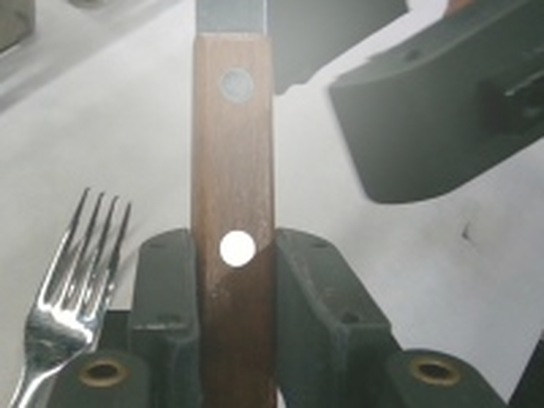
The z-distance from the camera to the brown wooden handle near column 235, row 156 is 0.091 metres.
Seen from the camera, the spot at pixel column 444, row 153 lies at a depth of 0.090 metres.
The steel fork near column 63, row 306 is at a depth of 0.194 metres.
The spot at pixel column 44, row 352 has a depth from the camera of 0.181 metres.
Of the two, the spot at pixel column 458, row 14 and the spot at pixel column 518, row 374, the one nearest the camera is the spot at pixel column 458, row 14.
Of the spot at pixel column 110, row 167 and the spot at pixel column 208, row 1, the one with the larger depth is the spot at pixel column 110, row 167.
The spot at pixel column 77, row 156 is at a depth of 0.231 metres.
